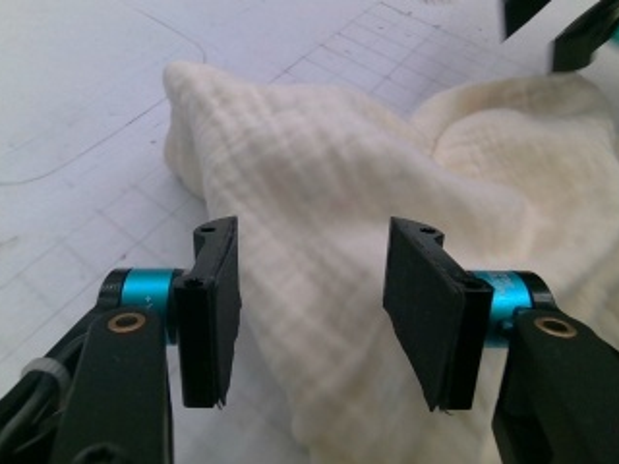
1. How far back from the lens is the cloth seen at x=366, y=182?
I'd say 14 centimeters.
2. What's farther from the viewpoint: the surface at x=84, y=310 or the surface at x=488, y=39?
The surface at x=488, y=39, I'd say.
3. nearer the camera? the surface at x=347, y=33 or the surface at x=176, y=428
It's the surface at x=176, y=428.
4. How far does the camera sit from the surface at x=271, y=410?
Around 14 centimeters.
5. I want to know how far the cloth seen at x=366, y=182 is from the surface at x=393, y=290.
Somewhere around 5 centimeters.
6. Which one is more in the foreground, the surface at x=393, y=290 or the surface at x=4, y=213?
The surface at x=393, y=290, I think.
